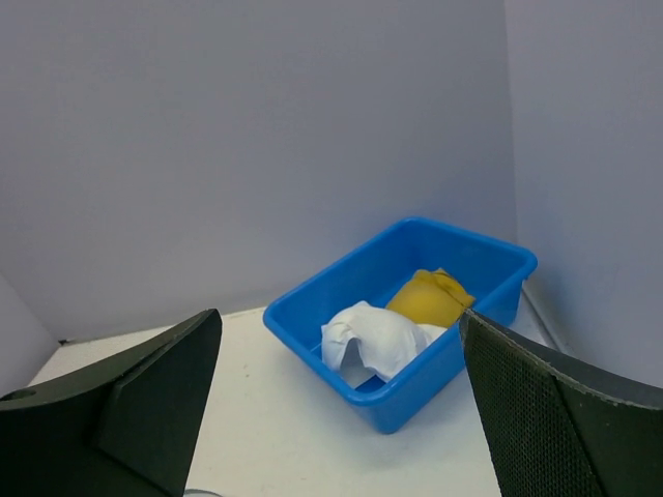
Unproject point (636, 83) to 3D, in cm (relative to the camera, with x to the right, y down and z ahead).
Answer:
(29.1, -16.8, 39.5)

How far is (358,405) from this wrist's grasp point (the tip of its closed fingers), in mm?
398

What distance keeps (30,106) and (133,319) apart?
1.715 ft

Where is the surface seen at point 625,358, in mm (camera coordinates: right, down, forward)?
(366, 133, 516)

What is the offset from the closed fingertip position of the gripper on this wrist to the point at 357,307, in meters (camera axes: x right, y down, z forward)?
(0.033, 0.072, 0.562)

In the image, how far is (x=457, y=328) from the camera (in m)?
0.56

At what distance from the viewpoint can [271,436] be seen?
0.65m

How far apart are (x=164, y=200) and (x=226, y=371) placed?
0.38m

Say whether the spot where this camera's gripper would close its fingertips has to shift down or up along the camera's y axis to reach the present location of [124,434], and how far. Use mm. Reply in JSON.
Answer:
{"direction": "down", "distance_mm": 19}

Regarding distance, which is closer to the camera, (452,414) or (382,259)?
(452,414)

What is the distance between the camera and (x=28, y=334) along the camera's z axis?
1.01m

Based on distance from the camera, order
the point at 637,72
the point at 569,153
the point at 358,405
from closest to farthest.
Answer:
1. the point at 637,72
2. the point at 358,405
3. the point at 569,153

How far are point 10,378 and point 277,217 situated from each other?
736 millimetres

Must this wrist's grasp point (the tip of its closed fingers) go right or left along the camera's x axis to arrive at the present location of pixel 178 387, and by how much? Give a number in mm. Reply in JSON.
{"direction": "left", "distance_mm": 42}

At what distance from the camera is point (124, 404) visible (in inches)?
3.29

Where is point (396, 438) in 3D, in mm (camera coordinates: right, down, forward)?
(82, 267, 590)

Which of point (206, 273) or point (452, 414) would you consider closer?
point (452, 414)

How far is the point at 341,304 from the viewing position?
802mm

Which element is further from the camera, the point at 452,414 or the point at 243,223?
the point at 243,223

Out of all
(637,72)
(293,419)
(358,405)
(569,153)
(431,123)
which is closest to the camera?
(637,72)

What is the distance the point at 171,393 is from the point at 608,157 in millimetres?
526

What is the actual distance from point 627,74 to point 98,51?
2.601ft

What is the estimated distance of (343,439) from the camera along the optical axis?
24.10 inches

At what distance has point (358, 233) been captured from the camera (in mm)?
886

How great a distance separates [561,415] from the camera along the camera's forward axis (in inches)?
3.10

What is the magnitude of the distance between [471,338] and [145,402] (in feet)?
0.32

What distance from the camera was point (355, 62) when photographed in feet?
2.32
